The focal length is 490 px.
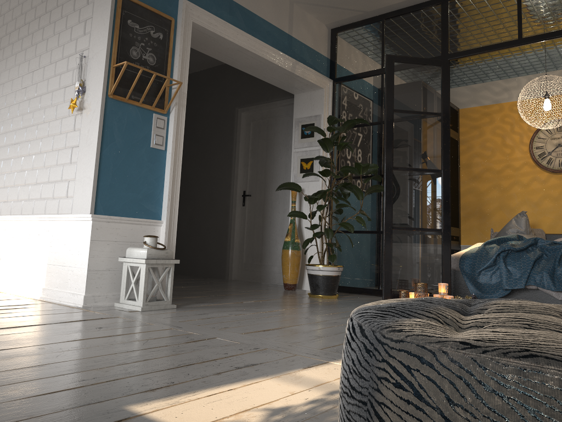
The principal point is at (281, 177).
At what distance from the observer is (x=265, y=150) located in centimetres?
637

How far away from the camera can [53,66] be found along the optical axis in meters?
3.81

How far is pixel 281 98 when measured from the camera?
616 cm

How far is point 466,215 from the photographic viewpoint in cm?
704

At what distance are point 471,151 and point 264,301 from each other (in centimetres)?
456

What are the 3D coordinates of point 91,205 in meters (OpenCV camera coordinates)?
(-1.24, 0.18, 3.19)

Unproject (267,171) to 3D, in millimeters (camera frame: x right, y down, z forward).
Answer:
(-175, -86, 6302)

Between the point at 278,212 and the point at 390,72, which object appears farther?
the point at 278,212

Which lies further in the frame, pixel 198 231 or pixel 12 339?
pixel 198 231

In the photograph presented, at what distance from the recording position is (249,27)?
455 centimetres

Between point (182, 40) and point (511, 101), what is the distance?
506 centimetres

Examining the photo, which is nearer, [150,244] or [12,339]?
[12,339]

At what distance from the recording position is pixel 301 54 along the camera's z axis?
519 cm

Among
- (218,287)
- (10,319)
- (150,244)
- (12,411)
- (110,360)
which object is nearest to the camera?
(12,411)

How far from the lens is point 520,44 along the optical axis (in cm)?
434

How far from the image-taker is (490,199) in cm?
687

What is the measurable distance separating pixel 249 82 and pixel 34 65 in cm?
303

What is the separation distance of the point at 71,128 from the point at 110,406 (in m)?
2.64

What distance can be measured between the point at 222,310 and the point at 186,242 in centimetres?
374

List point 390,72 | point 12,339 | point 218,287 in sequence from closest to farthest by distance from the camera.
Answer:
point 12,339
point 390,72
point 218,287

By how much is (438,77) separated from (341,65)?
1.23 meters

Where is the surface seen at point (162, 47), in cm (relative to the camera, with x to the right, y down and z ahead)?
(-91, -100, 372)

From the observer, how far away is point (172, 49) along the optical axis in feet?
12.5
